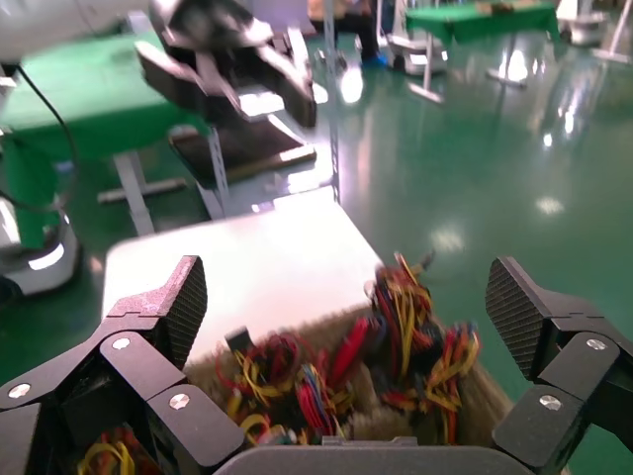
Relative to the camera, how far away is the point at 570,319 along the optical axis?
0.110 metres

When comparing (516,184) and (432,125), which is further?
(432,125)

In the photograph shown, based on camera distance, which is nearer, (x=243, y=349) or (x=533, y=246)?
(x=243, y=349)

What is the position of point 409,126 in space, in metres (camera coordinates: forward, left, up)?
(3.222, -0.695, 0.830)

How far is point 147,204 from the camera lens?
2.431 meters

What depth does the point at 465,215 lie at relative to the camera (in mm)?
2222

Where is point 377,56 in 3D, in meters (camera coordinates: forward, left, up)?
(4.505, -0.632, 1.883)

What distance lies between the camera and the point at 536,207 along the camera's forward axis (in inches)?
88.98

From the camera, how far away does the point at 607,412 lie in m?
0.095

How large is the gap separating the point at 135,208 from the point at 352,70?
359.2cm

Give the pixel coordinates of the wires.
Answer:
(406,319)

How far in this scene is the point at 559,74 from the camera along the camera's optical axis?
13.521 ft

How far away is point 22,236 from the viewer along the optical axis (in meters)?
1.477

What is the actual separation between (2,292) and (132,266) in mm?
1153

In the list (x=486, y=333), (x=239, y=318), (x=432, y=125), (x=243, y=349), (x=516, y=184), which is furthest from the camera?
(x=432, y=125)

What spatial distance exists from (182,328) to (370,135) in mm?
3118

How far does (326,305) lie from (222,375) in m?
0.422

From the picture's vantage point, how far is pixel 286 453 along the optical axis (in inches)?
2.53
